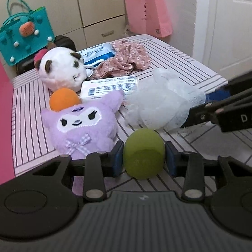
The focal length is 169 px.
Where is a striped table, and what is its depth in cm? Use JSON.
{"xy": [197, 66], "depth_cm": 30.2}
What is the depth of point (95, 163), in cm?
9.0
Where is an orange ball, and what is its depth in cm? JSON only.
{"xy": [64, 99], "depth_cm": 19.6}
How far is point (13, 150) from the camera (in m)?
0.17
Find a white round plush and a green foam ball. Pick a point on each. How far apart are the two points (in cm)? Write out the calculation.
White round plush: pixel (62, 70), depth ≈ 20.8 cm
Green foam ball: pixel (143, 153), depth ≈ 13.1 cm
Difference across the image ≈ 14.0 cm
Depth difference = 20.8 − 13.1 = 7.7 cm
Total distance = √(difference across the image² + depth difference²) = √(14.0² + 7.7²) = 16.0 cm
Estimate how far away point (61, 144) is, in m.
0.15
